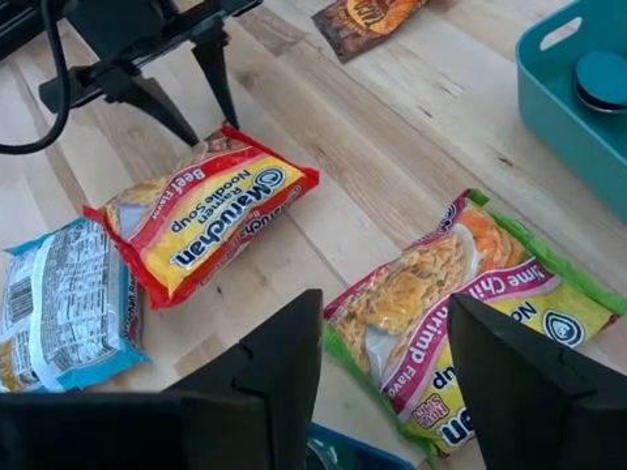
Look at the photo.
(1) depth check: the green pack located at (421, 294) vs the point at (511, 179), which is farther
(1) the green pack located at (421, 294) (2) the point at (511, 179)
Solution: 2
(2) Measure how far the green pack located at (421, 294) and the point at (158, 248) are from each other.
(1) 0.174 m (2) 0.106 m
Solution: 1
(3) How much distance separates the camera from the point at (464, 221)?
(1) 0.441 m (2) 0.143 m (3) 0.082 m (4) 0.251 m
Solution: 4
